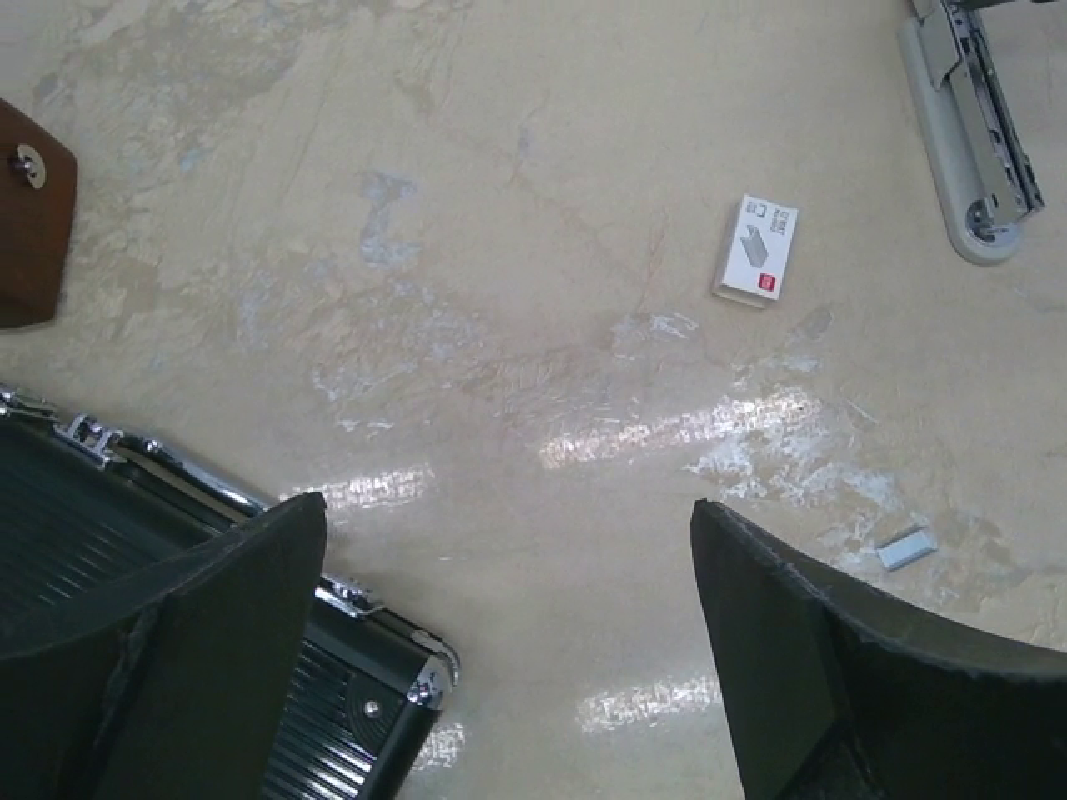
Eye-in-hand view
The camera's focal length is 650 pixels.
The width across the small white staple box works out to 0.031 meters.
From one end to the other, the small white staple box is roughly 0.055 meters.
